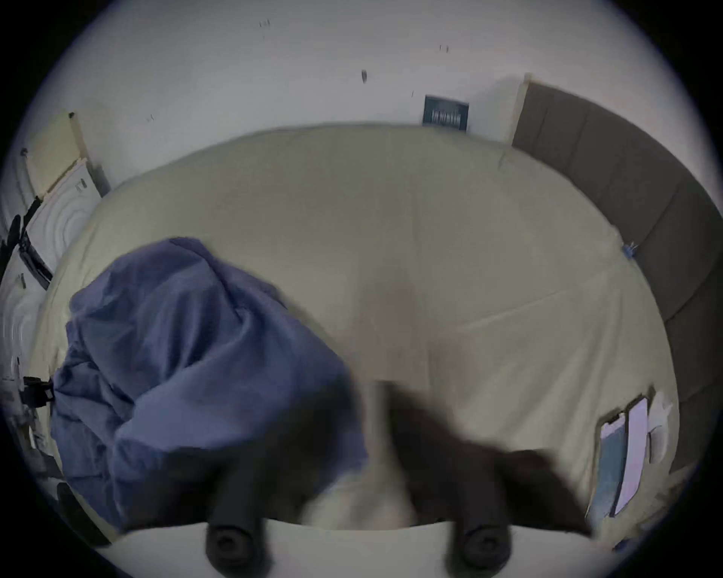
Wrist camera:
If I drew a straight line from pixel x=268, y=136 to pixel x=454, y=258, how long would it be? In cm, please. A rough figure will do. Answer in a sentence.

From pixel x=268, y=136 to pixel x=454, y=258 it is 50 cm.

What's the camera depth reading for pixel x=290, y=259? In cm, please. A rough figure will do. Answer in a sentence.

The z-distance from the camera to pixel x=290, y=259 is 17 cm.

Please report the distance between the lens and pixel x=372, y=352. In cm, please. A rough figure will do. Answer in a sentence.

The camera sees pixel x=372, y=352 at a depth of 13 cm.

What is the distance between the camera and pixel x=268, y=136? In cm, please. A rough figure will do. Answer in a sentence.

The range from the camera to pixel x=268, y=136 is 39 cm.

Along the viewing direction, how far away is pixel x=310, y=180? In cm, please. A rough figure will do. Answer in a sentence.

The photo places pixel x=310, y=180 at a depth of 24 cm.

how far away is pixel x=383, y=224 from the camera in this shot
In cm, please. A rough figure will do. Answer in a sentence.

Pixel x=383, y=224 lies at roughly 19 cm from the camera.

